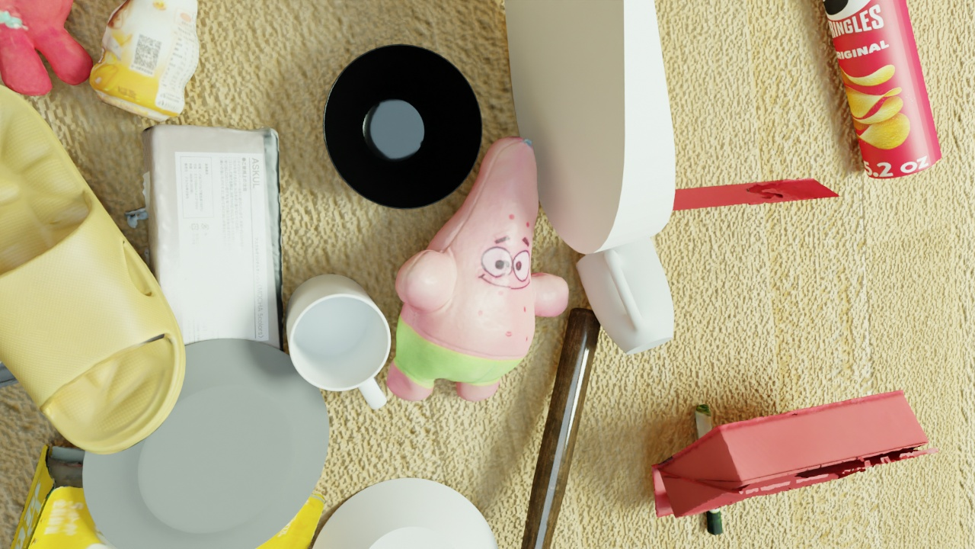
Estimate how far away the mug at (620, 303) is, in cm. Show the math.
Opposite edges: (612, 248), (646, 350)
True size: about 9.3 cm
Size in the image = sqrt((646 - 612)^2 + (350 - 248)^2) = 108 px
Focal length: about 700 px
Distance from the camera = focal length * true size / size in the image = 700 * 9.3 / 108 = 60.3 cm
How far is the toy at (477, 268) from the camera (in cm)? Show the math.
Opposite edges: (537, 188), (389, 390)
True size: about 20.6 cm
Size in the image = sqrt((537 - 389)^2 + (390 - 188)^2) = 250 px
Distance from the camera = focal length * true size / size in the image = 700 * 20.6 / 250 = 57.7 cm
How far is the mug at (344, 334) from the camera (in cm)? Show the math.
Opposite edges: (336, 274), (336, 391)
True size: about 9.4 cm
Size in the image = 391 - 274 = 117 px
Distance from the camera = focal length * true size / size in the image = 700 * 9.4 / 117 = 56.2 cm
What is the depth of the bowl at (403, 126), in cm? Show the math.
Opposite edges: (402, 44), (402, 208)
True size: about 13.2 cm
Size in the image = 208 - 44 = 164 px
Distance from the camera = focal length * true size / size in the image = 700 * 13.2 / 164 = 56.3 cm
